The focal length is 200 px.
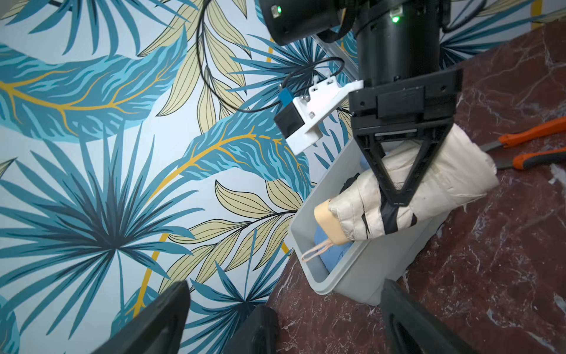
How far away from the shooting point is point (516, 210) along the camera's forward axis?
286 millimetres

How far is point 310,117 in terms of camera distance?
198mm

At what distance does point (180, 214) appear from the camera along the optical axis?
601 mm

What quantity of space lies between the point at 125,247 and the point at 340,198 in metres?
0.62

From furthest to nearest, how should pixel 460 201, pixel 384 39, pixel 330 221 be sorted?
pixel 330 221 > pixel 460 201 > pixel 384 39

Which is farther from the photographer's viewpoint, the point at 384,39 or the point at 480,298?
the point at 480,298

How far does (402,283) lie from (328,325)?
0.18 metres

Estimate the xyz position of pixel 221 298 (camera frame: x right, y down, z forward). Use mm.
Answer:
(-195, 367, 637)

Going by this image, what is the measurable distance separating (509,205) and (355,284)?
25.4 centimetres

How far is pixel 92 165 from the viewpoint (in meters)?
0.53

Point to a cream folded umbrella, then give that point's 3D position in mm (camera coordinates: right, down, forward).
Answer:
[453, 178], at (139, 2, 161)

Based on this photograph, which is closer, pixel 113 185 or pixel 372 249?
pixel 372 249

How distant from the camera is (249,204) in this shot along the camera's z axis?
674 mm

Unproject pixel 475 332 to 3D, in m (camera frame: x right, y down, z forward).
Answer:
(0.248, 0.189, 0.255)

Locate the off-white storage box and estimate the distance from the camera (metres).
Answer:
[352,275], 0.312 metres

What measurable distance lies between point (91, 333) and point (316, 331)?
1.932 ft

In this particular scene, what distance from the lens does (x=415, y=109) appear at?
131mm

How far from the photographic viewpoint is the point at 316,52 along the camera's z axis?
77.2 cm

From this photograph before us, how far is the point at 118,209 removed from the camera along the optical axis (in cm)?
54.8
